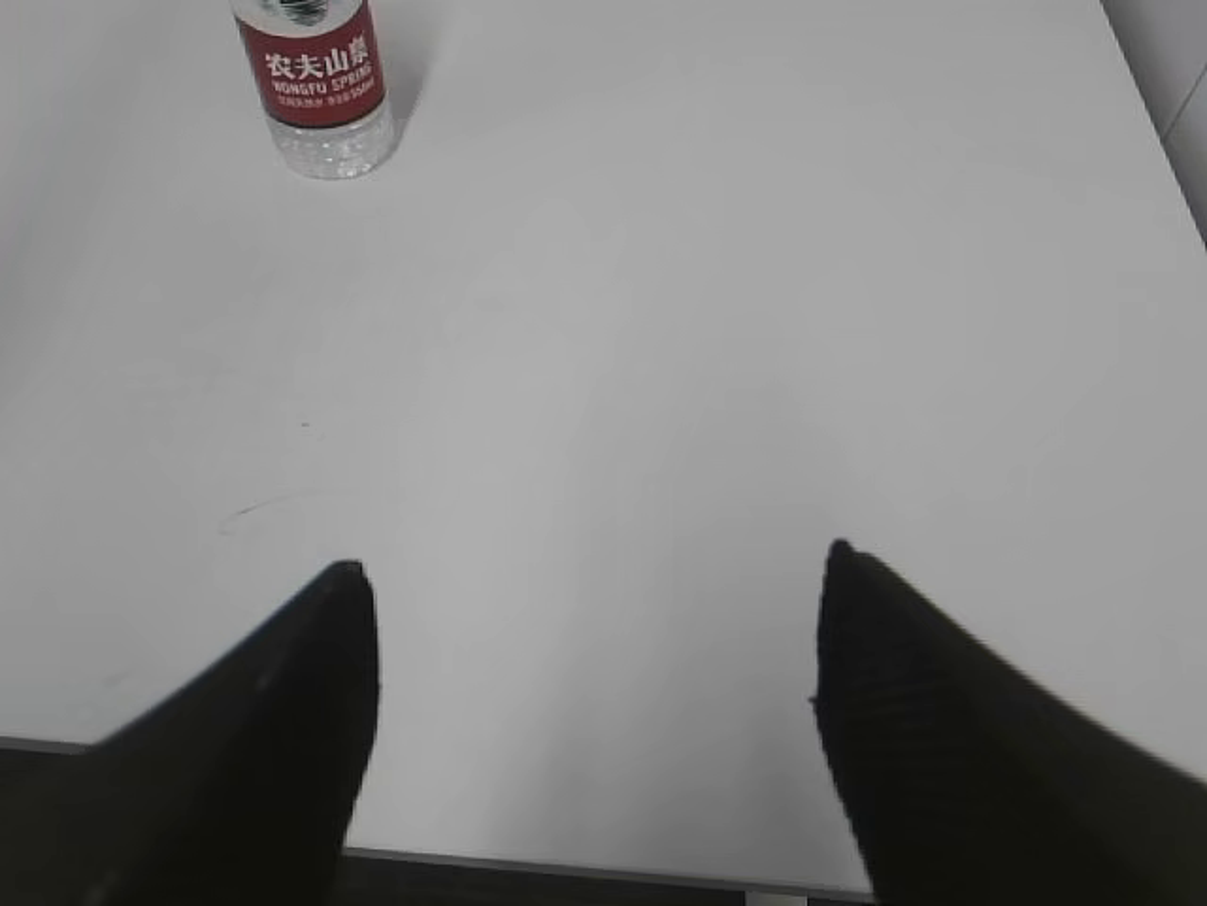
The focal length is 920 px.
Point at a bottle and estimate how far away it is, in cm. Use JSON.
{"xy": [312, 48], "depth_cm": 43.6}
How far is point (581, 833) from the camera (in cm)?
31.1
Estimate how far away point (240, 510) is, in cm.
37.8
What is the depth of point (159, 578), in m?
0.361
